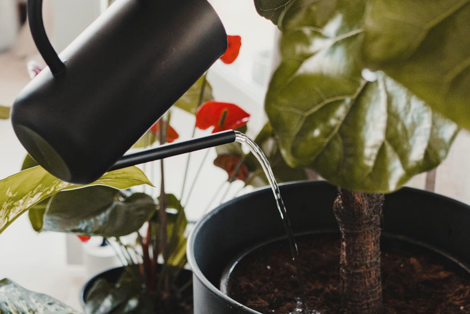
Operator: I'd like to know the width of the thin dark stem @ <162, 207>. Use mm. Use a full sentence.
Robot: To grasp the thin dark stem @ <162, 207>, the gripper must open about 9 millimetres.
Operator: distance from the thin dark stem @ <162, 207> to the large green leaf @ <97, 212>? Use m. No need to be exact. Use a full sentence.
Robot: A straight line from the thin dark stem @ <162, 207> to the large green leaf @ <97, 212> would be 0.18 metres long.
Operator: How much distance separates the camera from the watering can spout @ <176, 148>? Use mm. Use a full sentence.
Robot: The watering can spout @ <176, 148> is at a depth of 722 millimetres.
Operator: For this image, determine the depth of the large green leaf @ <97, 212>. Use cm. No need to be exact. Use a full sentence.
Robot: Seen from the camera, the large green leaf @ <97, 212> lies at a depth of 106 centimetres.
